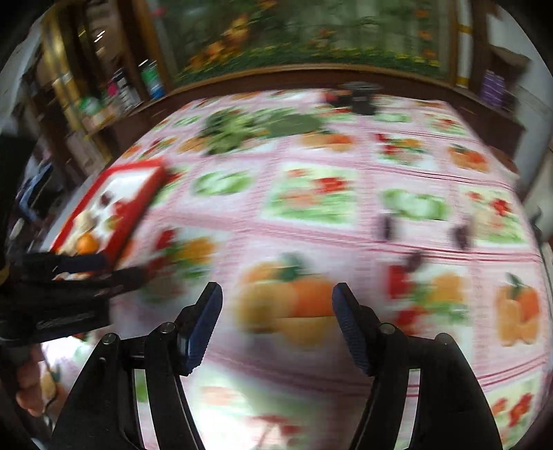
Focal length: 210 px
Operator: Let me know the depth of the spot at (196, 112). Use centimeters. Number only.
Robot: 49.5
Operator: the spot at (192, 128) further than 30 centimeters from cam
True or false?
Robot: true
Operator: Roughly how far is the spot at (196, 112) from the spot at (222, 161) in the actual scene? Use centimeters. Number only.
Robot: 32.5
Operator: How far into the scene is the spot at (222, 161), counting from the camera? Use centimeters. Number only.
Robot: 30.1
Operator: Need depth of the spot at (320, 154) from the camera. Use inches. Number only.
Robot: 10.8
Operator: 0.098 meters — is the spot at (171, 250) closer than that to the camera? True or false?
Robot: false
